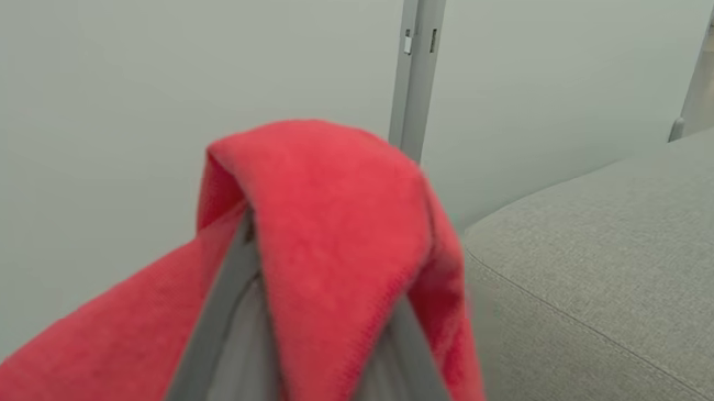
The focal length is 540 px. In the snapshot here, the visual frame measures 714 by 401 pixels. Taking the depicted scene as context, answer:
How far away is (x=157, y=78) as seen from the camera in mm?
547

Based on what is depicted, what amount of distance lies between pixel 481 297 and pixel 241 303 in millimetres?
497

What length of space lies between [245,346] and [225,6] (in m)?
0.559

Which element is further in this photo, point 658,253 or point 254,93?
point 254,93

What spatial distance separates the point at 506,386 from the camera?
1.704ft

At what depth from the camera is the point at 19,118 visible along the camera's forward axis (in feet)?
1.554

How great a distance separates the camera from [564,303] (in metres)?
0.508

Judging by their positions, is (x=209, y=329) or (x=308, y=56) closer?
(x=209, y=329)

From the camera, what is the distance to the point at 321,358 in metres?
0.068

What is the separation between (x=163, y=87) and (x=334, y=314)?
1.787 ft

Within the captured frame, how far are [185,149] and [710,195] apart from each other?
60.7cm

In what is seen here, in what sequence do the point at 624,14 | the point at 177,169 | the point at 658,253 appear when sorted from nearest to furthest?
the point at 658,253 < the point at 177,169 < the point at 624,14

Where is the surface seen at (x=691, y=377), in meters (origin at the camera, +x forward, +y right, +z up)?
(0.440, 0.247, -0.130)

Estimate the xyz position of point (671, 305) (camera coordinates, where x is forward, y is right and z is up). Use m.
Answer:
(0.487, 0.260, -0.086)

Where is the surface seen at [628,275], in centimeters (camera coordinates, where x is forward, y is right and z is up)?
(51.7, 24.1, -6.4)

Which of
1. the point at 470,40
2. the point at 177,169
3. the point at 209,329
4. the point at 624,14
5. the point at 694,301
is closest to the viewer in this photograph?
the point at 209,329

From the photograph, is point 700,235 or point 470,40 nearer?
point 700,235

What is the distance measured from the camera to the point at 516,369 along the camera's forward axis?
0.513 metres

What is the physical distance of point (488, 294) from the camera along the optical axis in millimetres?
544

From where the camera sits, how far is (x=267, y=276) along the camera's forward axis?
74 mm

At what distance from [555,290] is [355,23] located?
0.397m

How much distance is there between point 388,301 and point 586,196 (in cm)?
64.1

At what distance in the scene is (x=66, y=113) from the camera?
0.501 metres
